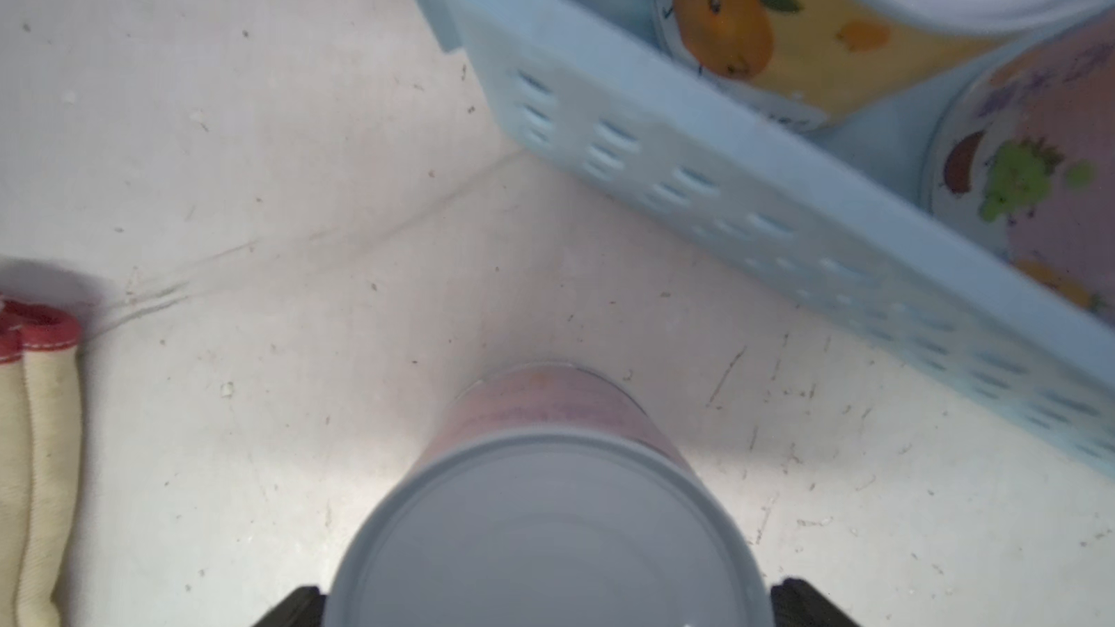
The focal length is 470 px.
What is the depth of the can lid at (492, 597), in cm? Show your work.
True size ≈ 7.4 cm
Endpoints: (328, 597), (766, 597)
Apparent size = 766 - 328 = 438 px
Distance = focal length × true size / apparent size = 470 × 7.4 / 438 = 7.9 cm
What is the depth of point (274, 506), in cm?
13.8
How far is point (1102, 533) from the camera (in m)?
0.143
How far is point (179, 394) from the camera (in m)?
0.135
